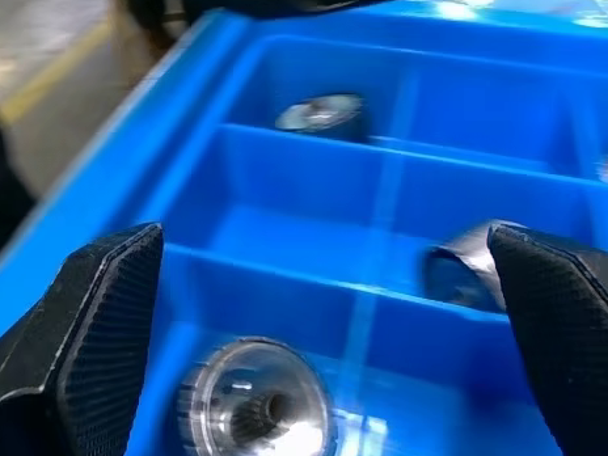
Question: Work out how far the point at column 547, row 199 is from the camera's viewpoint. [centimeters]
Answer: 14.6 centimeters

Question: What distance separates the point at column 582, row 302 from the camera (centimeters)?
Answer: 7.6 centimeters

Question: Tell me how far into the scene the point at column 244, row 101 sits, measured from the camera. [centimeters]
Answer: 17.2 centimeters

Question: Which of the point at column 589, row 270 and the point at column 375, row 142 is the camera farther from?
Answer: The point at column 375, row 142

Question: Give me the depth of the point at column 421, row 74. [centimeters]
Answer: 17.3 centimeters

